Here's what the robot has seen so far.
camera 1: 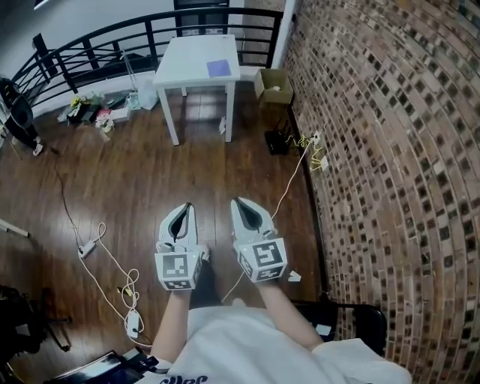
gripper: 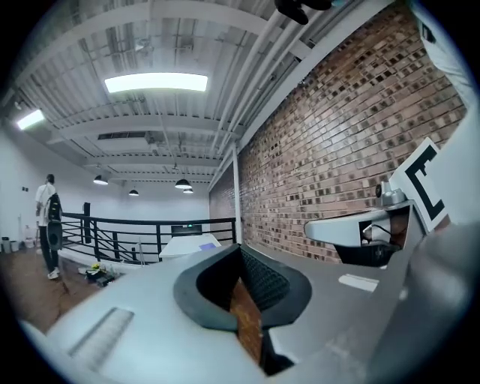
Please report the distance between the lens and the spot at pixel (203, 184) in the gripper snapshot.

6.93 m.

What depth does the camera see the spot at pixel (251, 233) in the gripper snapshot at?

Somewhere near 1.90 m.

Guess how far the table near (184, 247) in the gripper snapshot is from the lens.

Looks like 1.08 m.

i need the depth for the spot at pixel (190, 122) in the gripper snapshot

It's 1.95 m away.

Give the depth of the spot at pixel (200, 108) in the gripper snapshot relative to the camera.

Depth: 1.85 m.

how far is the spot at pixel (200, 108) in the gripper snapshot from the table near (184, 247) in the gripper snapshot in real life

2.33 m

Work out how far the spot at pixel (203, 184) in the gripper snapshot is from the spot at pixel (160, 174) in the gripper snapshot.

Around 2.65 m.

